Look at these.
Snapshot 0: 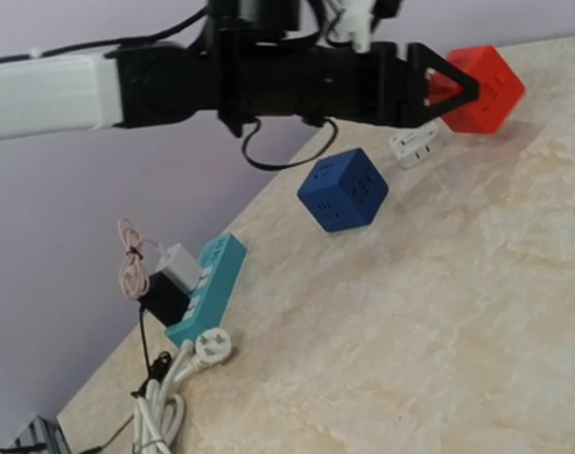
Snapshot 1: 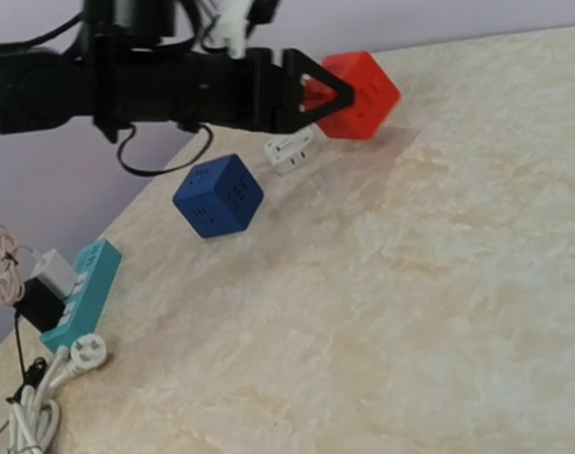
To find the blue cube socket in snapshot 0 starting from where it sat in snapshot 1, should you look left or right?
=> right
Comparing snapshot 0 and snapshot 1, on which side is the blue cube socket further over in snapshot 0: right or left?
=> right
